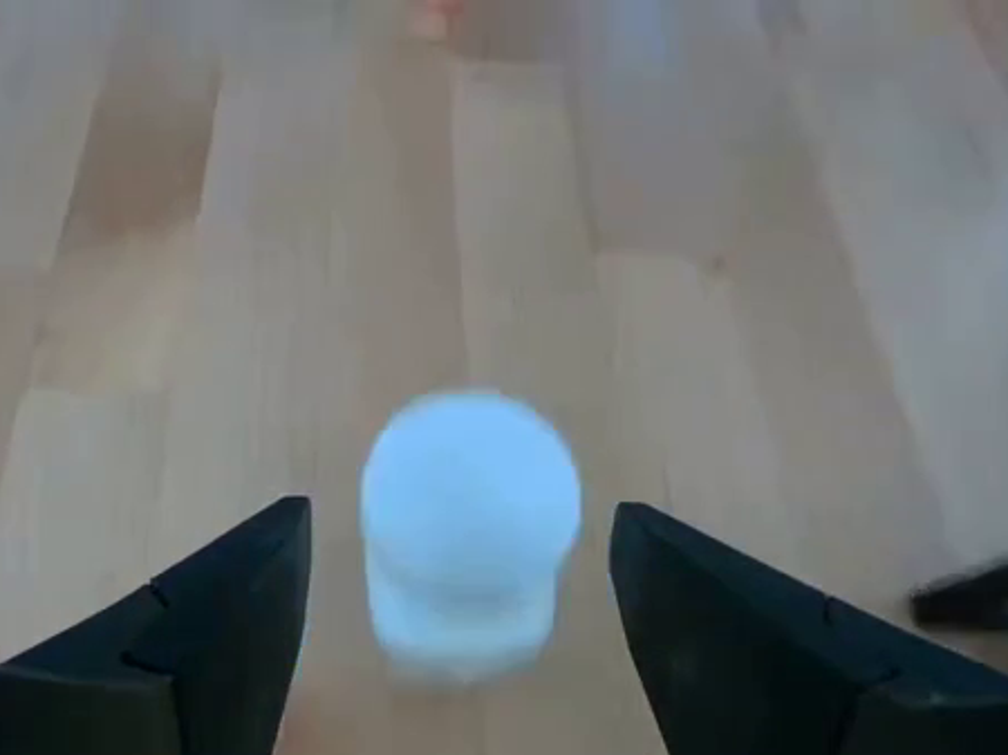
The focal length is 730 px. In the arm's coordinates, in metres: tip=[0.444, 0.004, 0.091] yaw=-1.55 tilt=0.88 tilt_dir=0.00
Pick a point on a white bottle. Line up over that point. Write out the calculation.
White bottle: at (469, 529)
Spot straight below the gripper: (458, 559)
Gap right in the image: about 0.002 m
Gap up in the image: about 0.005 m
Image right, in the arm's axes = (cos(yaw), sin(yaw)) = (cos(-1.55), sin(-1.55)) = (0.021, -1.000)
Image up, in the arm's axes = (-sin(yaw), cos(yaw)) = (1.000, 0.021)
Move = gap right * image right + gap up * image up = 0.002 * (0.021, -1.000) + 0.005 * (1.000, 0.021) = (0.005, -0.002) m
Goal = tip + move = (0.444, 0.004) + (0.005, -0.002) = (0.449, 0.002) m
Length of the move = sqrt(0.005^2 + (-0.002)^2) = 0.005 m
Lined up before moving (within 0.02 m)? 0.005 < 0.02, so yes
